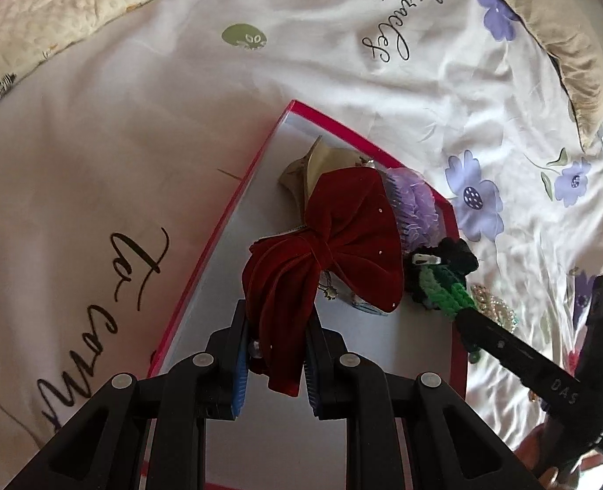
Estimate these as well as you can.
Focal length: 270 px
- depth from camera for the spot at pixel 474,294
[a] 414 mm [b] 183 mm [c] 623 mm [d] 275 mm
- [d] 275 mm
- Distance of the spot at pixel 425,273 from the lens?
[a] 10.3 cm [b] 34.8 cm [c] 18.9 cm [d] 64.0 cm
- [c] 18.9 cm
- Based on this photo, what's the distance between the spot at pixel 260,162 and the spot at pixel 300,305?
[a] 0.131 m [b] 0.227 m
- [a] 0.131 m
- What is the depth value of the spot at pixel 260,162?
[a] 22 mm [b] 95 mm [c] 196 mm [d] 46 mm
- [c] 196 mm
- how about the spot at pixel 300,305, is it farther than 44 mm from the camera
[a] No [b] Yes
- [b] Yes
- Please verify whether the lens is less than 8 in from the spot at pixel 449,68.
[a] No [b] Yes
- [a] No
